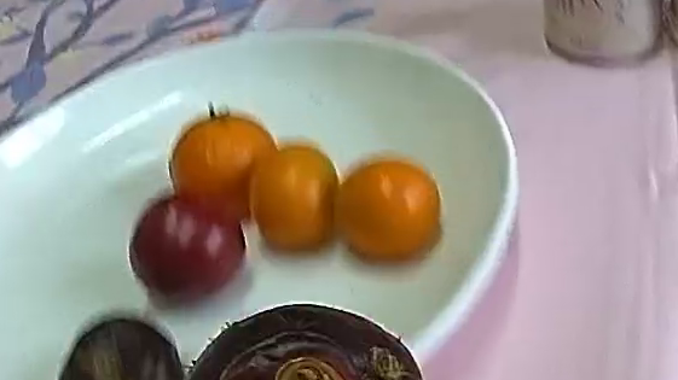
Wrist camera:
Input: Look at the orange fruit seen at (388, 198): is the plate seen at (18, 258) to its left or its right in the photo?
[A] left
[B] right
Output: A
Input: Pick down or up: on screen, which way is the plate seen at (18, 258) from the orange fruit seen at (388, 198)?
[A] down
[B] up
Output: A
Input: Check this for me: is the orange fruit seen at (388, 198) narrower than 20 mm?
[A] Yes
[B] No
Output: B
